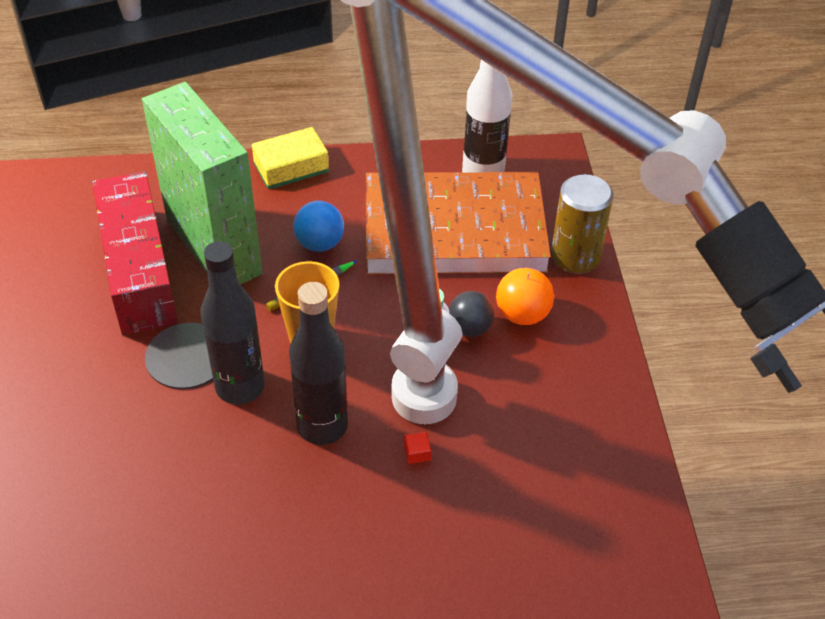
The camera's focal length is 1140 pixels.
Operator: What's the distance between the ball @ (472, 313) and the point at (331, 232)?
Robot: 0.23m
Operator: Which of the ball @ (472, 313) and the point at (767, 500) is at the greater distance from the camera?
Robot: The point at (767, 500)
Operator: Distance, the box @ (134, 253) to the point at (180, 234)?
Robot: 0.12m
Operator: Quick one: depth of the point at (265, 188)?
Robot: 1.60m
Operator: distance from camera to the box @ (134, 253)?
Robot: 1.41m
